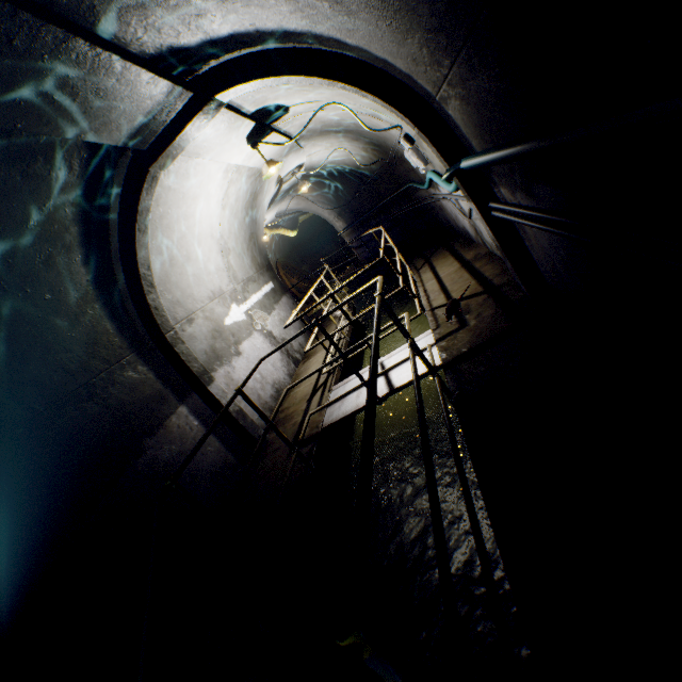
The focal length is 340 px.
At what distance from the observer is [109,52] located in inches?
92.2

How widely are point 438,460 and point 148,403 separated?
3.63 m

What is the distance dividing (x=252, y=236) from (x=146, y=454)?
6.02m

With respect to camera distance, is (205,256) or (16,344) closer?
(16,344)

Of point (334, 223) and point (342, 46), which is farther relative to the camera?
point (334, 223)

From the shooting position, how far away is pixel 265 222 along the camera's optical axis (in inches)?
533

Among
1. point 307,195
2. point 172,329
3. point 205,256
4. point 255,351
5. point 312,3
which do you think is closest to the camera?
point 312,3

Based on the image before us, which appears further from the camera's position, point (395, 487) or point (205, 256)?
point (205, 256)

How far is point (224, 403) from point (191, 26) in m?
4.13

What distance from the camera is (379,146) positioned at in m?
8.20

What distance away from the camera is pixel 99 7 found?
2123 mm

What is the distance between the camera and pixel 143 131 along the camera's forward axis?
131 inches

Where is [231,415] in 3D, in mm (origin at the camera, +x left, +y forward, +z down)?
(1605, 5012, 1088)

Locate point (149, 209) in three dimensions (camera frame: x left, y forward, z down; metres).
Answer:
(2.33, 4.15, -1.60)

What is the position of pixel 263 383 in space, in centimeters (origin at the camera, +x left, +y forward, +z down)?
(146, 644, 80)

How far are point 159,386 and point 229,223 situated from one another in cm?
401

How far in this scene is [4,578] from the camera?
8.25ft

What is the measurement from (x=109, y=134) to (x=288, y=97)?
264 cm

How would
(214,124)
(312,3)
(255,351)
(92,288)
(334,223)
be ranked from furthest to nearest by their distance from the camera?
(334,223)
(255,351)
(214,124)
(92,288)
(312,3)

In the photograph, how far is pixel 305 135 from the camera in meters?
7.34

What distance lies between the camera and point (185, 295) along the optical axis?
557 cm

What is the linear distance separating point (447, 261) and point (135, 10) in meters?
6.02

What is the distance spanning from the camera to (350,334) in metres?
7.66
